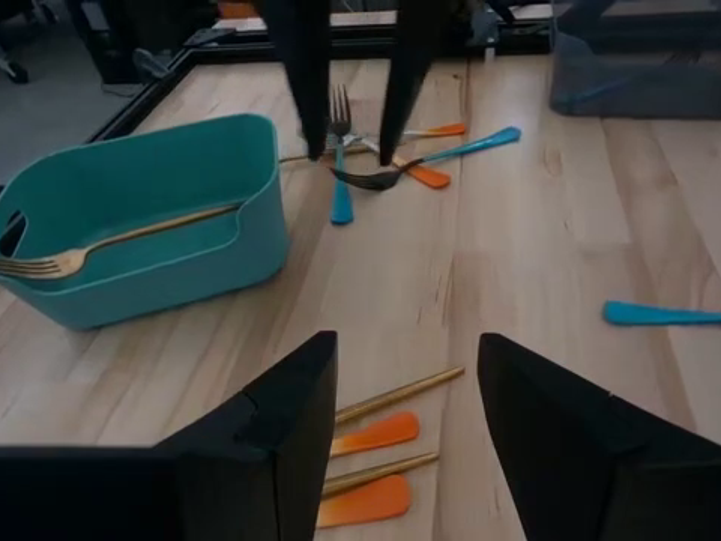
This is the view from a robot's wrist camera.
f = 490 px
Prompt: Say the depth of the surface at (14, 199). In cm, please. Digits only.
Response: 37.6

Prompt: I want to know how far the surface at (335, 352) is from the camera. In cm, please. Digits only.
Response: 10.1

Prompt: What's nearer the camera in this picture, the gold fork at (65, 263) or the surface at (147, 81)?
Response: gold fork at (65, 263)

Prompt: Roughly how much farther back than the surface at (463, 474) is the surface at (199, 54), in cm? Digits only.
Response: 44.9

Prompt: Using depth, how far is the surface at (215, 163) from the gold fork at (65, 263), in cm? Digits only.
Response: 14.6

Prompt: Please verify whether the lens is less than 59 centimetres from the surface at (215, 163).
Response: Yep.

Prompt: What's the depth of the surface at (144, 423) in this frame, in cm? Digits only.
Response: 30.0

